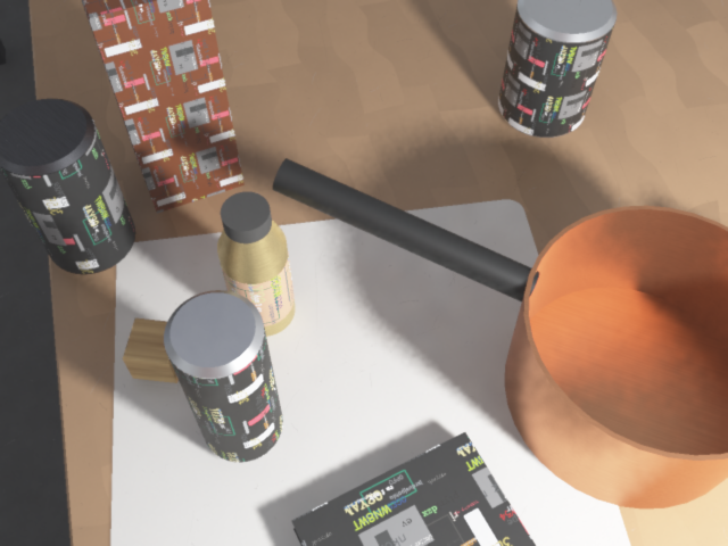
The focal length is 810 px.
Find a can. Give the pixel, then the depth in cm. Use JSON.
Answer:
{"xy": [226, 373], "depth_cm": 41.9}

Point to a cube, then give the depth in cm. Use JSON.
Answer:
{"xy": [148, 352], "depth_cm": 53.6}

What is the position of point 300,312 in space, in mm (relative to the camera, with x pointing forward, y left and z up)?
(589, 46, -28)

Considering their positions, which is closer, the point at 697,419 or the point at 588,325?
the point at 697,419

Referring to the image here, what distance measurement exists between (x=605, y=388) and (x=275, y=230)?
24.7cm

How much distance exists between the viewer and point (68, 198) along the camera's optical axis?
1.739 ft

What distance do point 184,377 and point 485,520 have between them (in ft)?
0.663

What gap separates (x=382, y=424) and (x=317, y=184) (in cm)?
16.6

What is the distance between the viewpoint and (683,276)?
56.4 cm

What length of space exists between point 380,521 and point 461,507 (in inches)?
1.96

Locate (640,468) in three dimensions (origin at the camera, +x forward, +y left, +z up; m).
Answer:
(0.454, -0.154, -0.109)

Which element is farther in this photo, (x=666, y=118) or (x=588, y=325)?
(x=666, y=118)

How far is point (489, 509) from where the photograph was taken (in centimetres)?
49.4

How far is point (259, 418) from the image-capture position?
48.1cm

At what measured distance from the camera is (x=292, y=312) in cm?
58.1

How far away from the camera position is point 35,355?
144.0cm

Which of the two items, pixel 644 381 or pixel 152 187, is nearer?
pixel 644 381

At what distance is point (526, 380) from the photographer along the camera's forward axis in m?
0.493

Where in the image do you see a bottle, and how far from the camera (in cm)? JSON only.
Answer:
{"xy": [256, 258], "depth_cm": 50.3}

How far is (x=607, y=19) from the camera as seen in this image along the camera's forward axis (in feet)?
1.961
